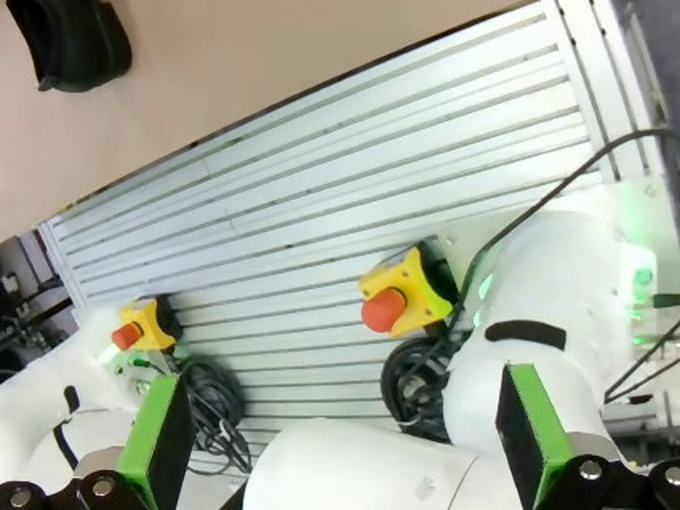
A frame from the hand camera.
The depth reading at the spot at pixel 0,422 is 763 mm.
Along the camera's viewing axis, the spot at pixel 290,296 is 783 mm out.
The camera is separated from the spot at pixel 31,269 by 2762 mm.
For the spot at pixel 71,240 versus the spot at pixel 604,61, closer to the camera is the spot at pixel 604,61.
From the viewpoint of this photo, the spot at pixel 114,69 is 534 mm away.
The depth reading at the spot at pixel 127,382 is 973 mm.
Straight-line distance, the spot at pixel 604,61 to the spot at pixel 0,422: 922 mm.
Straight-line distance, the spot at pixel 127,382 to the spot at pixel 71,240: 286 mm.
